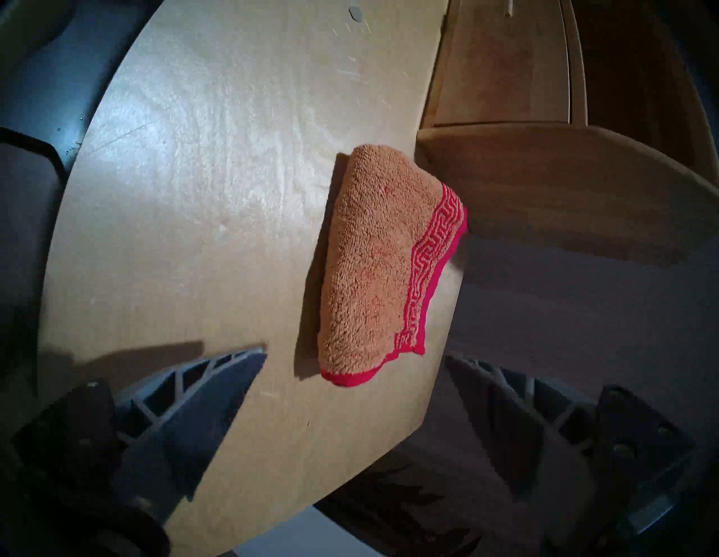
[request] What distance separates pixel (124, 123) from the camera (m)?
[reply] About 0.095 metres
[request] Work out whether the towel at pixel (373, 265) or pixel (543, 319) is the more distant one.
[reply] Pixel (543, 319)
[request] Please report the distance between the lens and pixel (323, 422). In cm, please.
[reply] About 25.6 centimetres
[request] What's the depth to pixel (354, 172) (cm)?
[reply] About 19.7 centimetres
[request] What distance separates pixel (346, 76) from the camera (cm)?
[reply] About 19.2 centimetres
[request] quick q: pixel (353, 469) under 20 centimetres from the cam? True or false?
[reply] False
